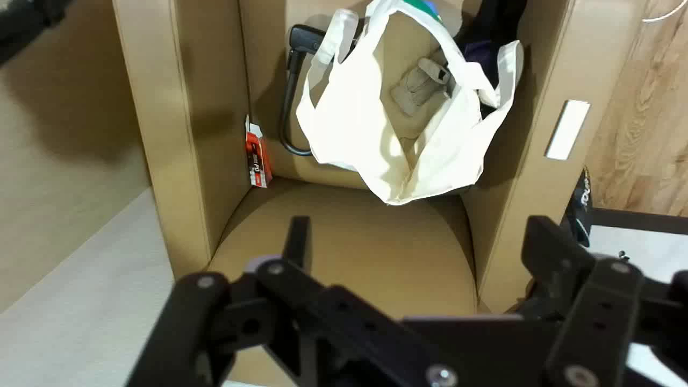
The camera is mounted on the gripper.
<question>How distant is the armrest at (532, 188) from the spot at pixel (486, 187)? Use millimeters.</question>
<answer>~148 millimeters</answer>
<question>farther from camera: the armrest at (532, 188) or the chair at (371, 252)?</question>
<answer>the chair</answer>
<question>Let me know the depth of the spot at pixel (10, 181). Use millimeters.</question>
<answer>~920 millimeters</answer>
<question>Let me know the depth of the spot at pixel (348, 280). Use millimeters.</question>
<answer>~778 millimeters</answer>
<question>Is the spot at pixel (486, 187) nearer the camera than the spot at pixel (114, 115), or is it the reverse?</question>
<answer>the spot at pixel (486, 187)</answer>
<question>Find the distance between the spot at pixel (304, 100) and the camera. Use millimeters.</question>
<answer>~597 millimeters</answer>
<question>Quick check: how far is the chair at (371, 252) from the spot at pixel (10, 181)? Use millimeters.</question>
<answer>~854 millimeters</answer>
<question>How far away from the viewer does the spot at pixel (57, 235) sit? Use millimeters.</question>
<answer>~1081 millimeters</answer>
